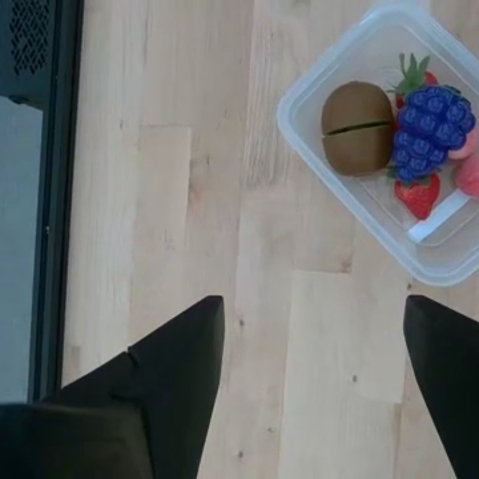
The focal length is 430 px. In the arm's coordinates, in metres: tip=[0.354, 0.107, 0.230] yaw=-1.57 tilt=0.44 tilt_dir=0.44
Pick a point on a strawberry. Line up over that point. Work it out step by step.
Strawberry: at (418, 193)
Spot straight below the gripper: (352, 281)
Error right in the picture ~ 0.047 m
Error up in the picture ~ 0.063 m
Picture right, in the arm's axes = (cos(yaw), sin(yaw)) = (cos(-1.57), sin(-1.57)) = (0.001, -1.000)
Picture up, in the arm's axes = (-sin(yaw), cos(yaw)) = (1.000, 0.001)
Move = error right * picture right + error up * picture up = 0.047 * (0.001, -1.000) + 0.063 * (1.000, 0.001) = (0.063, -0.047) m
New position = tip + move = (0.354, 0.107) + (0.063, -0.047) = (0.417, 0.060) m
Distance to move = sqrt(0.063**2 + (-0.047)**2) = 0.079 m
Already lined up (within 0.02 m)? 0.079 >= 0.02, so no
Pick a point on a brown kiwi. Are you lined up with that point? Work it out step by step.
Brown kiwi: at (357, 121)
Spot straight below the gripper: (352, 281)
Error right in the picture ~ 0.006 m
Error up in the picture ~ 0.109 m
Picture right, in the arm's axes = (cos(yaw), sin(yaw)) = (cos(-1.57), sin(-1.57)) = (0.001, -1.000)
Picture up, in the arm's axes = (-sin(yaw), cos(yaw)) = (1.000, 0.001)
Move = error right * picture right + error up * picture up = 0.006 * (0.001, -1.000) + 0.109 * (1.000, 0.001) = (0.109, -0.006) m
New position = tip + move = (0.354, 0.107) + (0.109, -0.006) = (0.463, 0.101) m
Distance to move = sqrt(0.109**2 + (-0.006)**2) = 0.109 m
Lined up (within 0.02 m)? 0.109 >= 0.02, so no
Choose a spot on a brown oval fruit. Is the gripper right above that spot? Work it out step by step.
Brown oval fruit: at (357, 148)
Spot straight below the gripper: (352, 281)
Error right in the picture ~ 0.006 m
Error up in the picture ~ 0.093 m
Picture right, in the arm's axes = (cos(yaw), sin(yaw)) = (cos(-1.57), sin(-1.57)) = (0.001, -1.000)
Picture up, in the arm's axes = (-sin(yaw), cos(yaw)) = (1.000, 0.001)
Move = error right * picture right + error up * picture up = 0.006 * (0.001, -1.000) + 0.093 * (1.000, 0.001) = (0.093, -0.006) m
New position = tip + move = (0.354, 0.107) + (0.093, -0.006) = (0.447, 0.101) m
Distance to move = sqrt(0.093**2 + (-0.006)**2) = 0.093 m
Lined up (within 0.02 m)? 0.093 >= 0.02, so no
